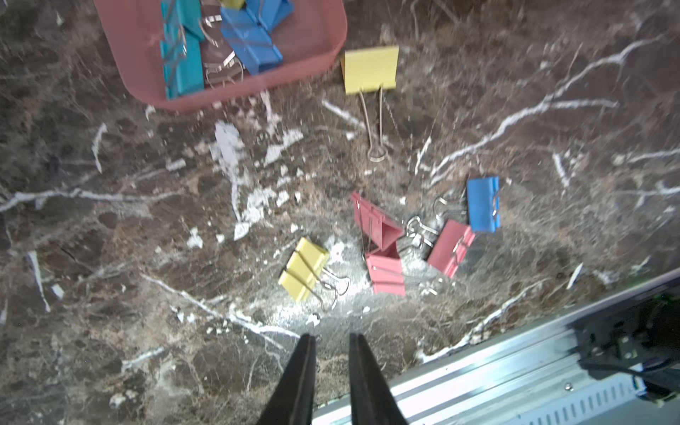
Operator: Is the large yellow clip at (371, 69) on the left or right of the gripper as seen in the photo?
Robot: right
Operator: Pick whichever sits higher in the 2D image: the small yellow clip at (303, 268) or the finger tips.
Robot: the small yellow clip at (303, 268)
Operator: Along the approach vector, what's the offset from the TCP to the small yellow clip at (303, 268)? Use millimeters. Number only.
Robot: 125
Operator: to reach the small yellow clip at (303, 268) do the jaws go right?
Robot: no
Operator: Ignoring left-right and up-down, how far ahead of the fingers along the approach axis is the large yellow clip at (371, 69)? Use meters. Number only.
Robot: 0.194
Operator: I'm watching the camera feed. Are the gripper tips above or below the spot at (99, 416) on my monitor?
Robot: above
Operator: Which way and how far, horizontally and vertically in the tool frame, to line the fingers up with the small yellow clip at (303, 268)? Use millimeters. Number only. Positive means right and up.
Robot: -29, -66
